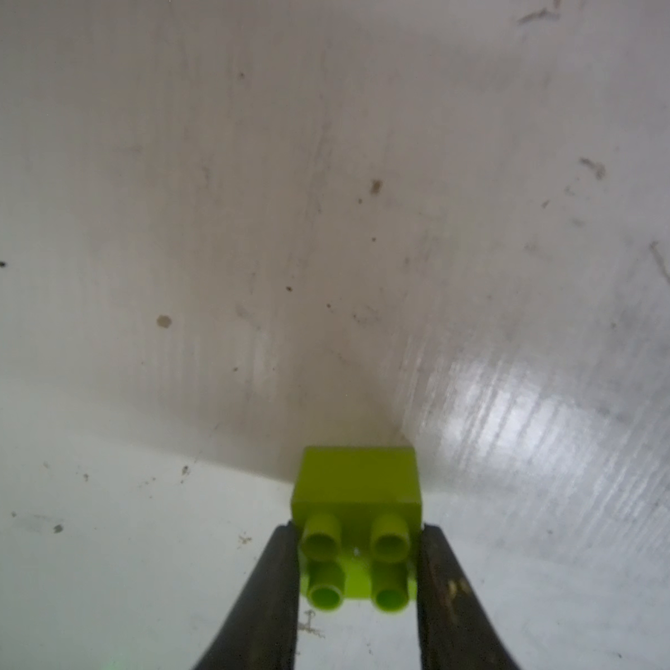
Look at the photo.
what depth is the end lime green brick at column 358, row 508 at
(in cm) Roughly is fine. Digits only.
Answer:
9
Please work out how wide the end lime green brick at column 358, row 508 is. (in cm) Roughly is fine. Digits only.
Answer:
3
